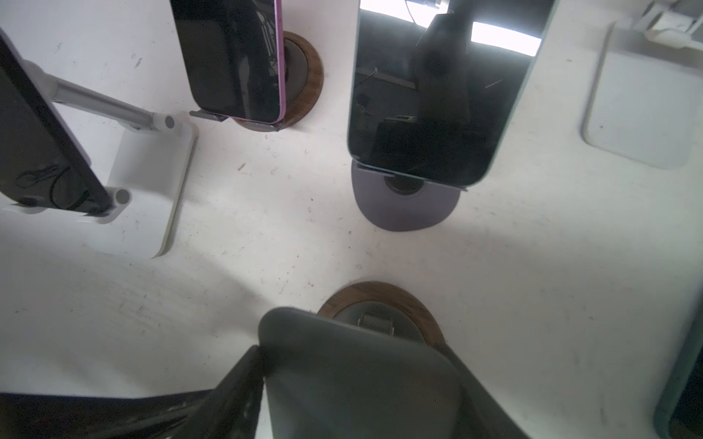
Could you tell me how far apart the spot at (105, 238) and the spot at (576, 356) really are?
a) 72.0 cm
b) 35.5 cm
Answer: b
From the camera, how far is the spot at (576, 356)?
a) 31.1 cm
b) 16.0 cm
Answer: b
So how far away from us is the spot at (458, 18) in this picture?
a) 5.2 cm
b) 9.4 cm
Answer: b
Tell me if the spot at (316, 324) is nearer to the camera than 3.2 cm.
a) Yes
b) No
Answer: b
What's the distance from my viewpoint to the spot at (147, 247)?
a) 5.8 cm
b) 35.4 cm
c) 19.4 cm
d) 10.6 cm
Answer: c
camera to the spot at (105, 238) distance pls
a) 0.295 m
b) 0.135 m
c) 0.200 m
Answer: c
